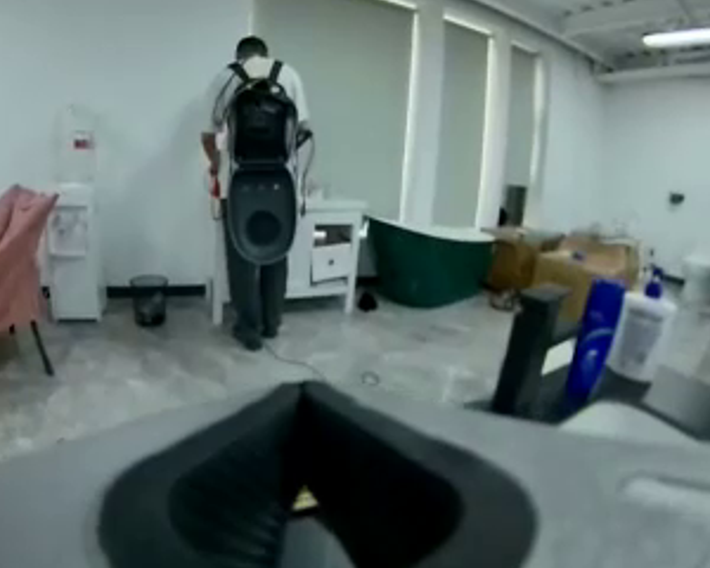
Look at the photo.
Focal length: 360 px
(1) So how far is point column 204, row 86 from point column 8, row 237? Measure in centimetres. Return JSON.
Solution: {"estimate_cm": 155.3}
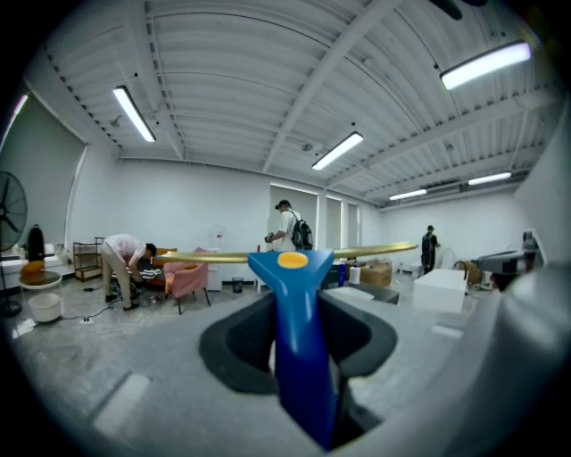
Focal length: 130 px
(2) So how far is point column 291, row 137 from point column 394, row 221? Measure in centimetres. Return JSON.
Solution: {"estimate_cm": 478.5}
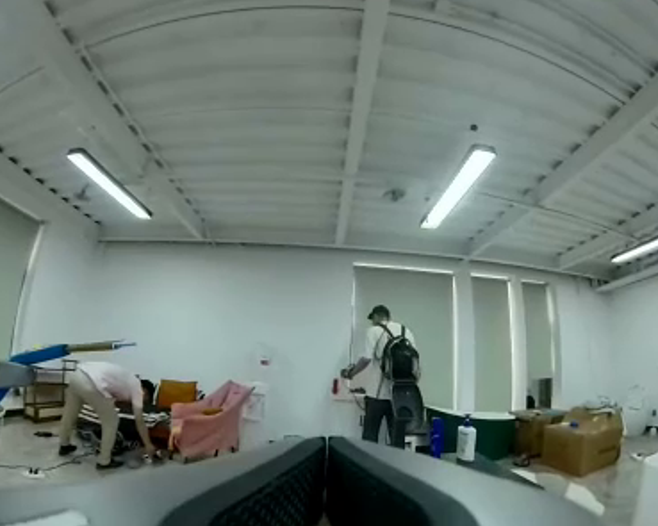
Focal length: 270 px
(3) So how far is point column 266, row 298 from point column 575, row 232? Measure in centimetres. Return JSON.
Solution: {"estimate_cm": 415.8}
